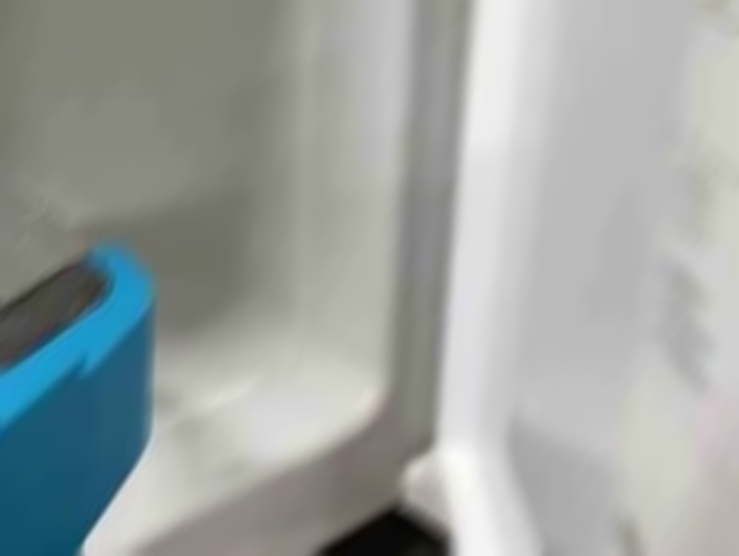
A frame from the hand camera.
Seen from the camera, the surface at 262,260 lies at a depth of 32cm.
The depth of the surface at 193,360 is 32cm.
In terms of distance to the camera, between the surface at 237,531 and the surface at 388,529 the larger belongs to the surface at 388,529.
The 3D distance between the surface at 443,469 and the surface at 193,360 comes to 9cm.
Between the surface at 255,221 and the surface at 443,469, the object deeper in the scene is the surface at 255,221.
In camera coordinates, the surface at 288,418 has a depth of 29cm.
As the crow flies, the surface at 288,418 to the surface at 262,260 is 5cm.
